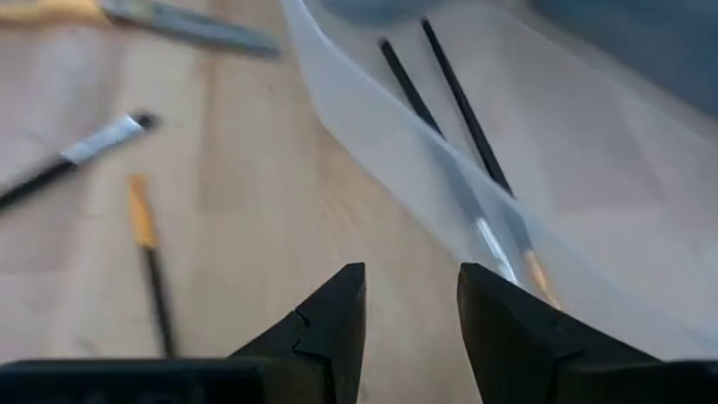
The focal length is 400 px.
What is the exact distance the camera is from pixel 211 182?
0.552 ft

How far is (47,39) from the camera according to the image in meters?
0.21

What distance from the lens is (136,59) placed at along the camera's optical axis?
20.6 centimetres

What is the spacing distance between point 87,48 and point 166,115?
0.07m

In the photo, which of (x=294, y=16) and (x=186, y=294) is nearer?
(x=186, y=294)

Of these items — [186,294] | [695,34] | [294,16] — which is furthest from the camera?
[294,16]

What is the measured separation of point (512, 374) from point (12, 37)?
0.28 meters

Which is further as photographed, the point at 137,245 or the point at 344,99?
the point at 344,99

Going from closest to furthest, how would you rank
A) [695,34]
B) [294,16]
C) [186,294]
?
[186,294] < [695,34] < [294,16]

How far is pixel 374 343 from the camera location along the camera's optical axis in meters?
0.13

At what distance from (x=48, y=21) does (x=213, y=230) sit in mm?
168

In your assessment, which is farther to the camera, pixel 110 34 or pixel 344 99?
pixel 110 34

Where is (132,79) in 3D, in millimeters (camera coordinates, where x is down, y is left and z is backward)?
(-61, 113, -199)

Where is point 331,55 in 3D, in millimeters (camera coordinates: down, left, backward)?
(-73, 14, -196)

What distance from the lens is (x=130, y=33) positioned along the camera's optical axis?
8.49 inches

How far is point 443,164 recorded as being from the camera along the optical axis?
169 millimetres

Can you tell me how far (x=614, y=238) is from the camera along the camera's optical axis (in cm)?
15.0

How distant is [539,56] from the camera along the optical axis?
19.9 cm

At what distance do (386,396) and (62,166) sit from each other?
6.53 inches

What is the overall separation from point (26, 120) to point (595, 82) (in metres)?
0.27

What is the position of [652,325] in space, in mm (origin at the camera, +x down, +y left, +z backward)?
(44, -105, -135)

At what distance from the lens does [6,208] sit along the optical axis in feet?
0.54

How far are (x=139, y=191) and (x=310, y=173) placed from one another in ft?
0.23
